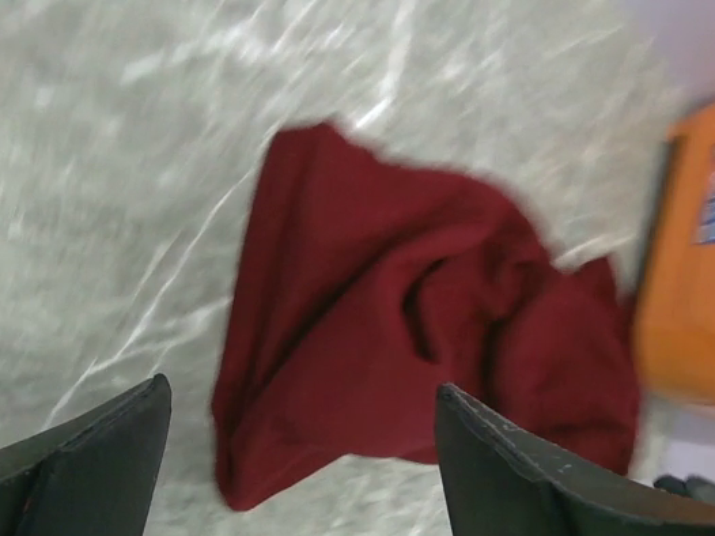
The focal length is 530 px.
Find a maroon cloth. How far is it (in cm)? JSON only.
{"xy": [392, 282], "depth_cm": 33.4}
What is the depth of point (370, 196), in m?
0.343
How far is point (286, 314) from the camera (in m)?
0.316
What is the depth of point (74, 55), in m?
0.251
